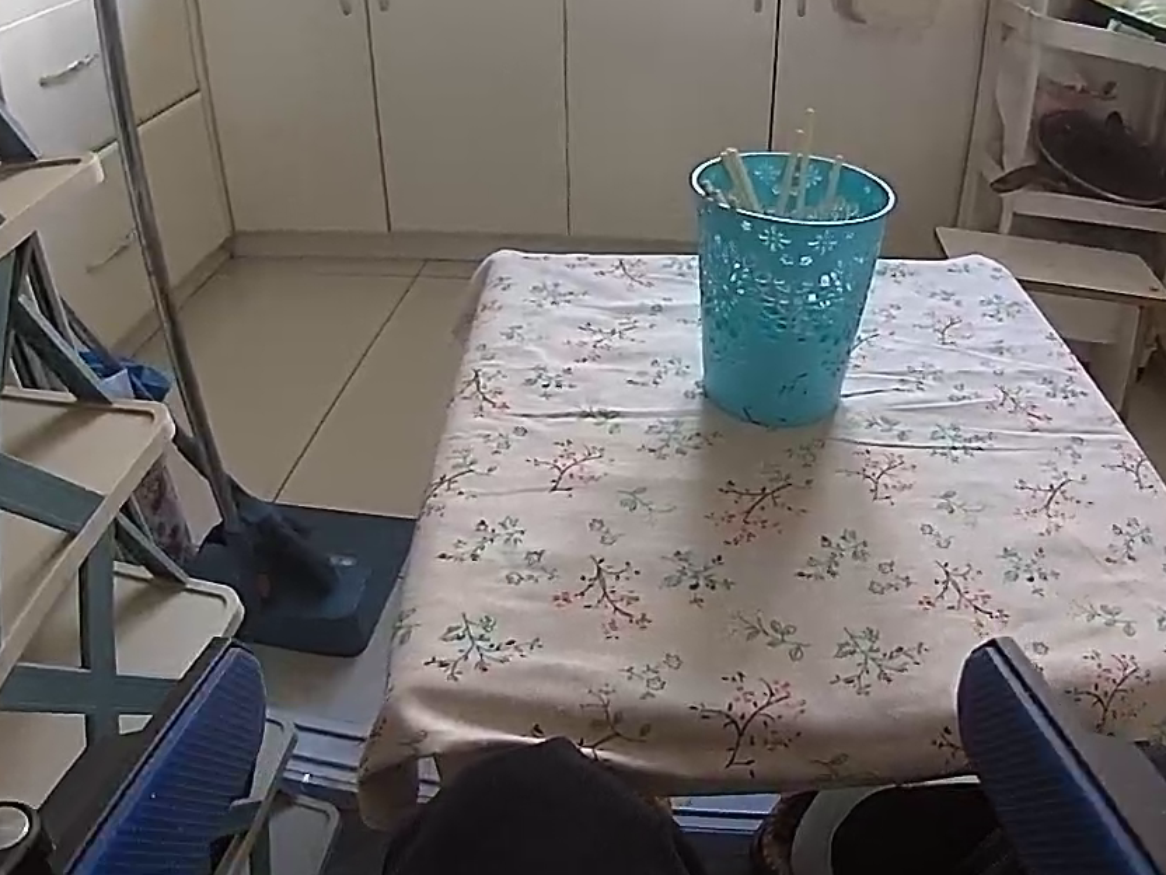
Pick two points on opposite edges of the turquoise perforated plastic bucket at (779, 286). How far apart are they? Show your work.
Real size ≈ 11.0 cm
Edges: (700, 292), (866, 298)
Size in the image = √((866 - 700)² + (298 - 292)²) = 166 px
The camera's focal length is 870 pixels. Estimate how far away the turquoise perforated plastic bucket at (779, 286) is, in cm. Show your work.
Distance = focal length × real size / size in the image = 870 × 11.0 / 166 = 57.7 cm
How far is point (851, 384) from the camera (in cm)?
64.2
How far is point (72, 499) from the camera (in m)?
0.382
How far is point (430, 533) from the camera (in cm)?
49.8
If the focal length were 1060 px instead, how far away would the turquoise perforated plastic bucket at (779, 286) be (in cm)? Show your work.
Distance = focal length × real size / size in the image = 1060 × 11.0 / 166 = 70.2 cm
